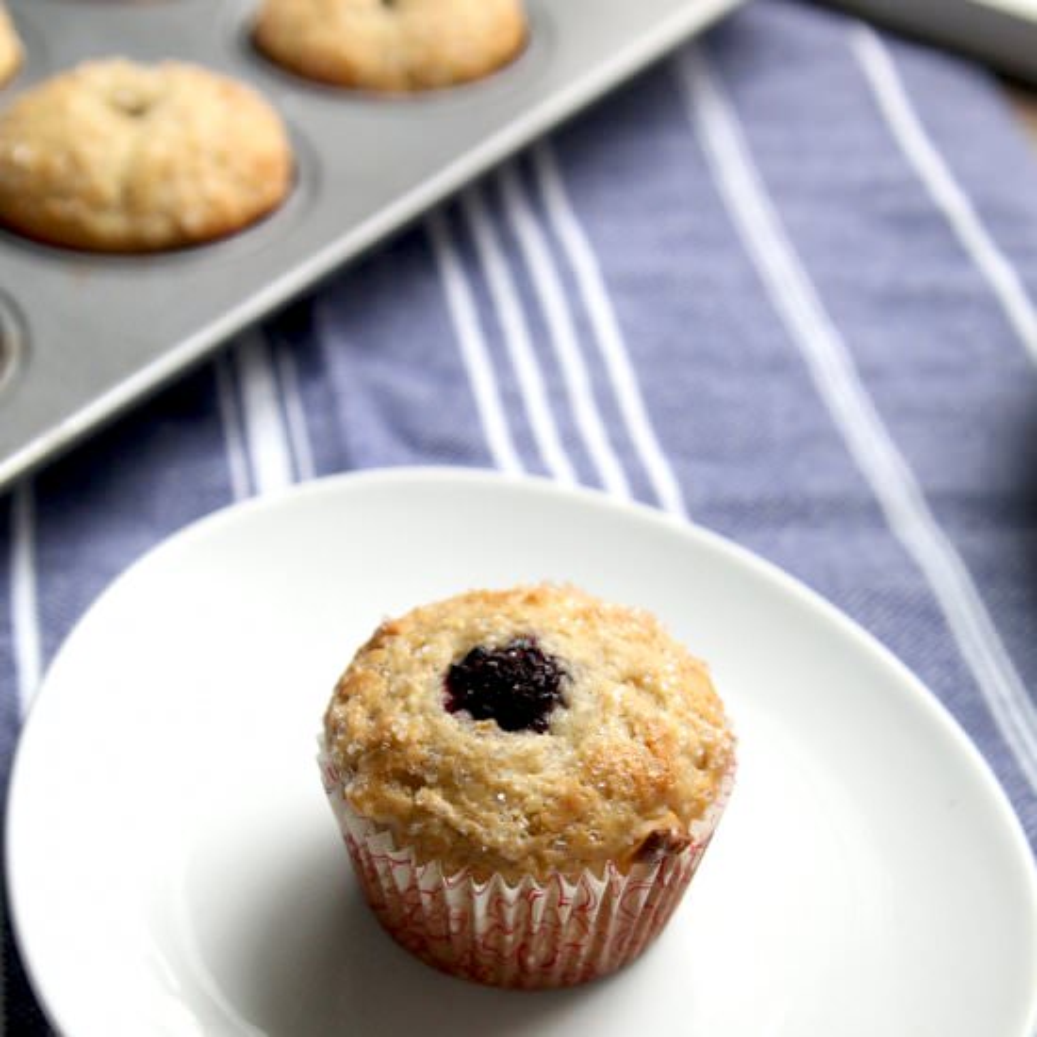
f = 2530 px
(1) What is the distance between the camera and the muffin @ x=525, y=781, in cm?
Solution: 42.6
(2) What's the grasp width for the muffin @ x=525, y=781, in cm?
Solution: 6.9
